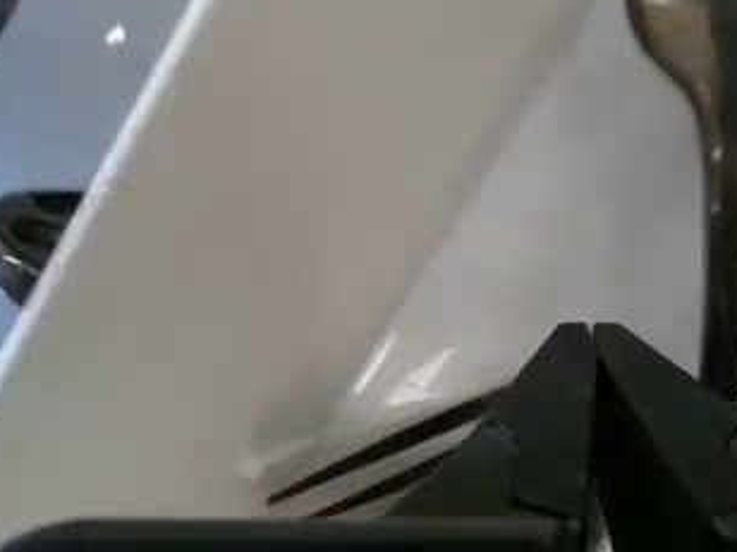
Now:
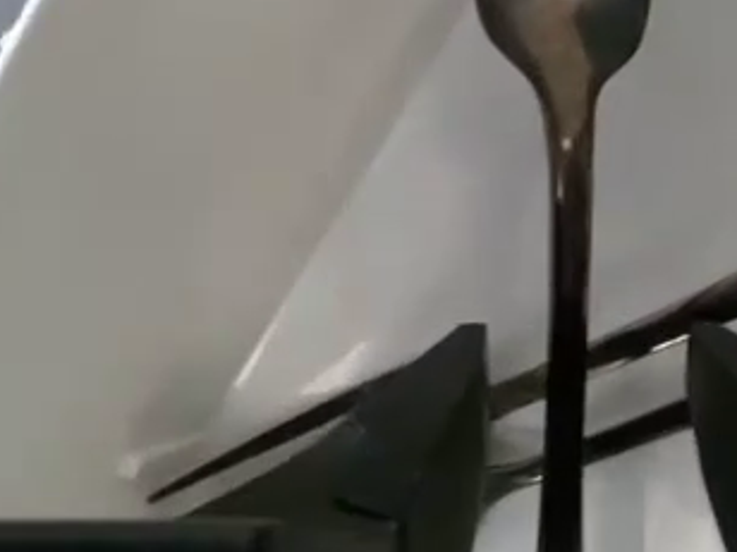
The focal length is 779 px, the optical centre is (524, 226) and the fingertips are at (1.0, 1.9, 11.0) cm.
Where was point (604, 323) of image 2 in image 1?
out of view
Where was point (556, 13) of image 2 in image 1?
[712, 22]
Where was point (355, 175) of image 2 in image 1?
[478, 180]
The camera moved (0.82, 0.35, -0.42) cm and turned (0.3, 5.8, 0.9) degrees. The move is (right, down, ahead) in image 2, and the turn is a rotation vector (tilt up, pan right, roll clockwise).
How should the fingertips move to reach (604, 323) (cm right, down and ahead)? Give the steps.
Match in image 1: out of view, so can't triangulate
Estimated depth ≈ 14.0 cm
Right of the camera = (x − centre x) × depth ÷ focal length = (604 − 524) × 14.0 ÷ 779 = 1.4 cm
Down from the camera = (y − centre y) × depth ÷ focal length = (323 − 226) × 14.0 ÷ 779 = 1.7 cm
Offset = (right, down, depth) − fingertips = (1.4, 1.7, 14.0) − (1.0, 1.9, 11.0) = (0.4, -0.2, 3.0) cm
Between the fingers? no
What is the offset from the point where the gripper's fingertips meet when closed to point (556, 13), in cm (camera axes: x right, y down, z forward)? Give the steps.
Match in image 1: (712, 22)
Lens distortion: small
Without the rotation = (712, 22) rotated by (-0.3, -5.8, -0.9) degrees = (627, 28)
Disparity in x = 627 − 556 = 71 px
Pixels from centre = 627 − 524 = 103 px
Depth = (focal length × move right − pixels from centre × move ahead) ÷ disparity = (779 × 0.82 − 103 × (-0.42)) ÷ 71 = (638.78 − (-43.26)) ÷ 71 = 682.04 ÷ 71 = 9.6 cm
Right of the camera = (x − centre x) × depth ÷ focal length = (556 − 524) × 9.6 ÷ 779 = 0.4 cm
Down from the camera = (y − centre y) × depth ÷ focal length = (13 − 226) × 9.6 ÷ 779 = -2.6 cm
Offset = (right, down, depth) − fingertips = (0.4, -2.6, 9.6) − (1.0, 1.9, 11.0) = (-0.6, -4.5, -1.4) cm
Between the fingers? no
